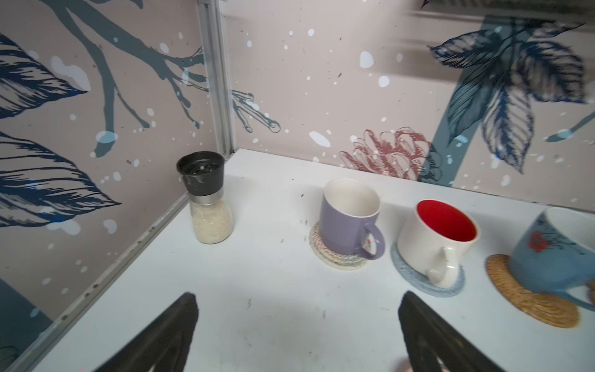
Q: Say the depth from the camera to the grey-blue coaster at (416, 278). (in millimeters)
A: 316 millimeters.
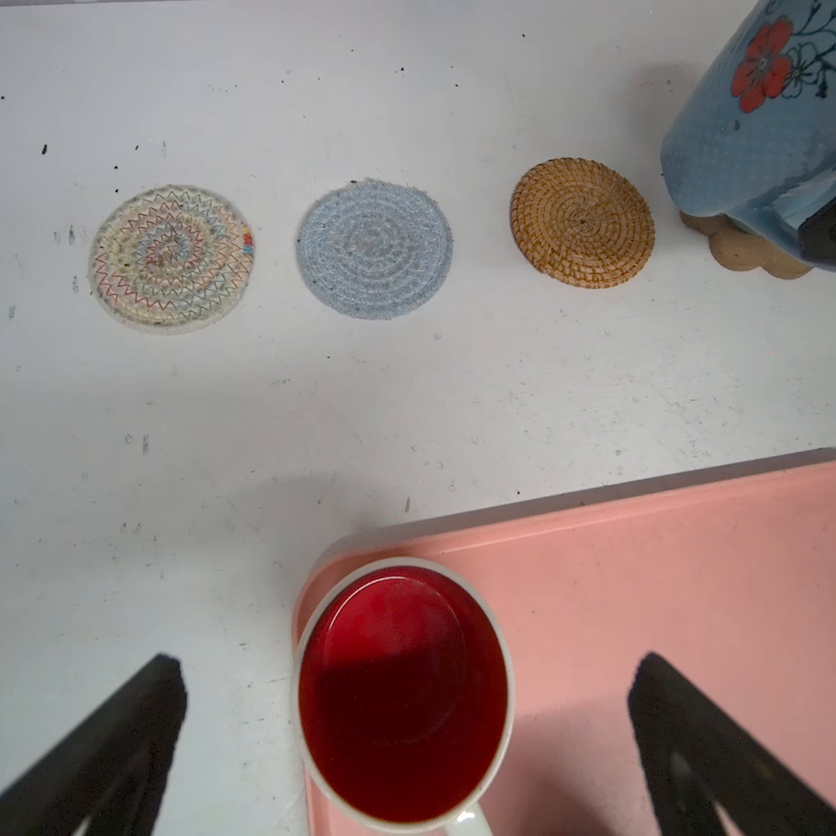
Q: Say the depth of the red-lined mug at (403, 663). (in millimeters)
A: 244 millimeters.
